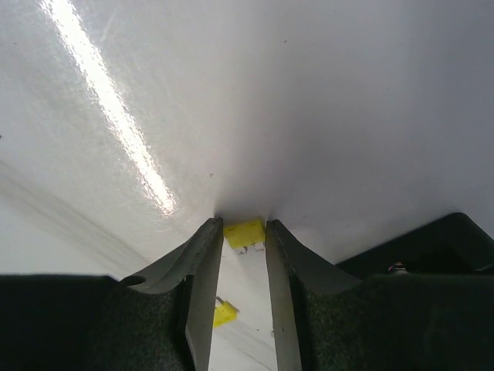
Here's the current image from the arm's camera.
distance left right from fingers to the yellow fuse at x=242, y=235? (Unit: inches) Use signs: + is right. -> 0.1
